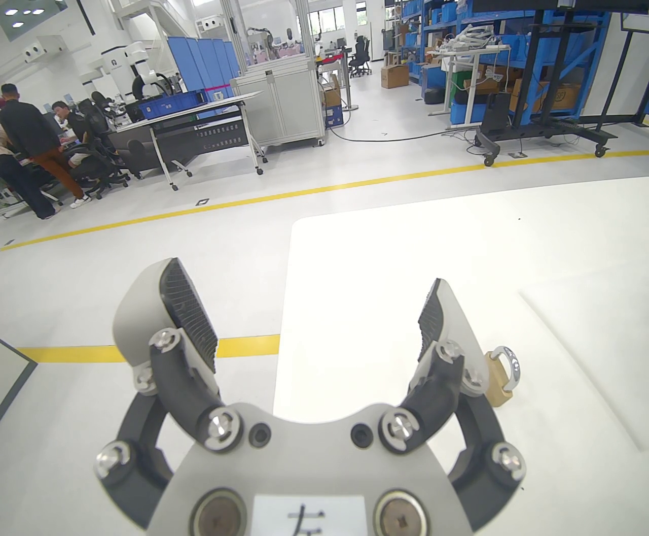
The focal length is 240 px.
Prompt: Along the viewing direction, how far away is the padlock seen at (500, 379)?
Response: The padlock seen at (500, 379) is at a depth of 0.22 m.

Prompt: Along the viewing direction, how far away is the spot at pixel (564, 462)?
Response: The spot at pixel (564, 462) is at a depth of 0.19 m.

Prompt: Along the viewing direction, how far away is the spot at pixel (111, 195)?
Response: The spot at pixel (111, 195) is at a depth of 3.24 m.

Prompt: Along the viewing direction, how far away is the spot at pixel (551, 88)?
Response: The spot at pixel (551, 88) is at a depth of 1.82 m.

Prompt: Along the viewing direction, how far away is the spot at pixel (286, 21)?
Response: The spot at pixel (286, 21) is at a depth of 2.44 m.

